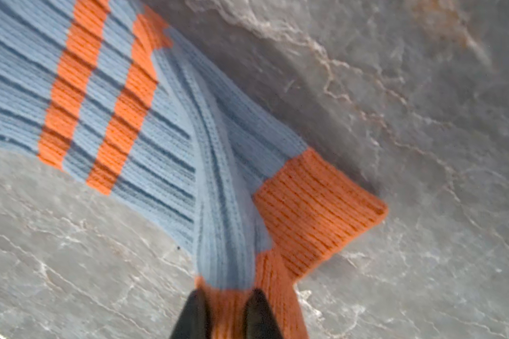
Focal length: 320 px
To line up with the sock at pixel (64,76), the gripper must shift left.
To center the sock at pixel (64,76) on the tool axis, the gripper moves 54 mm left and 55 mm up.
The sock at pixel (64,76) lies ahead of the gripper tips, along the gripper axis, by 40 mm.
